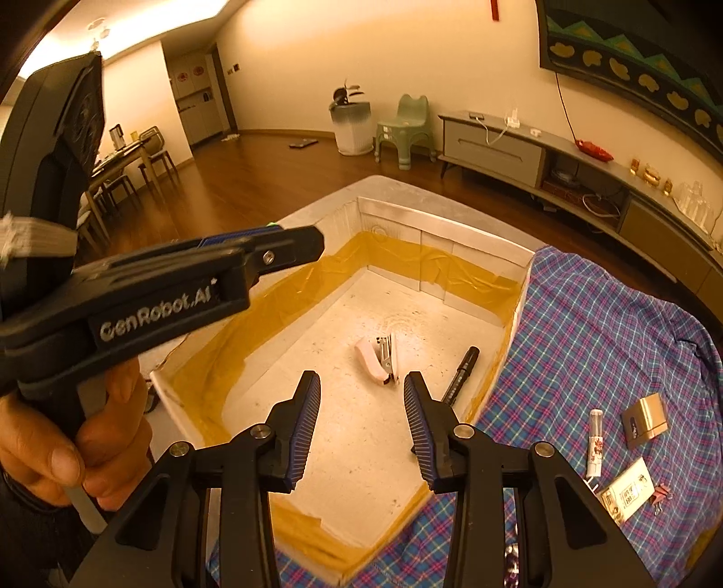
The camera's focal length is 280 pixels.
When you look at this picture and think about how far things are from the camera, which would you say is nearer, the black marker at (460,372) or the surface at (294,437)?
a: the black marker at (460,372) b: the surface at (294,437)
Answer:
b
The white box at (407,217) is less than 70 cm from camera, true?
a: No b: Yes
Answer:
b
Does the pink stapler at (377,359) lie beyond 60 cm of the camera?
a: No b: Yes
Answer:
a
Is the gap between the camera and the surface at (437,112) smaller than 300 cm?
a: Yes b: No
Answer:
a
Seen from the camera, which is farther off, the surface at (555,472) or the surface at (252,363)?
a: the surface at (555,472) b: the surface at (252,363)
Answer:
b
